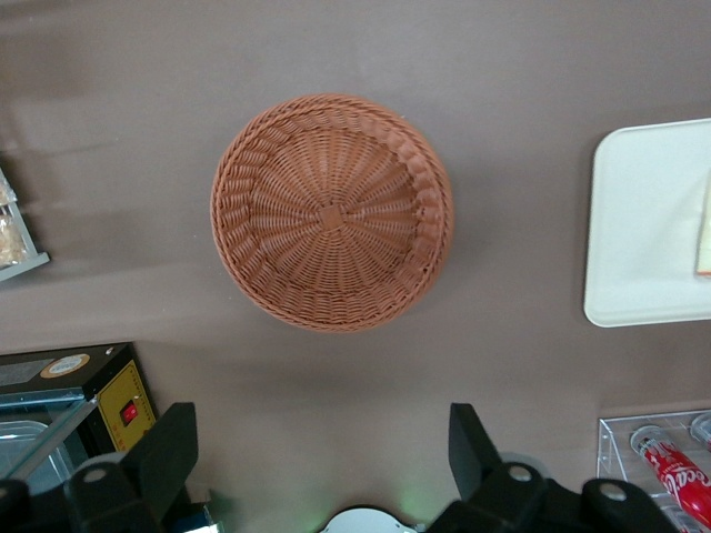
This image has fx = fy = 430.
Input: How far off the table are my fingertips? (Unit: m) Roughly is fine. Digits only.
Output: 0.43
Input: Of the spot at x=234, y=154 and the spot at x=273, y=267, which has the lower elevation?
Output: spot at x=273, y=267
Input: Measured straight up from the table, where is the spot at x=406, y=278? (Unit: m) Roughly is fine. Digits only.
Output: 0.03
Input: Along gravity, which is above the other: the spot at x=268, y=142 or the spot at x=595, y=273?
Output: spot at x=268, y=142
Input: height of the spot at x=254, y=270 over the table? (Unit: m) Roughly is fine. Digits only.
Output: 0.04
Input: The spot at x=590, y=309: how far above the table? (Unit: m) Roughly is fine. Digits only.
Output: 0.00
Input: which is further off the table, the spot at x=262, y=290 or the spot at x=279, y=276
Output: spot at x=262, y=290
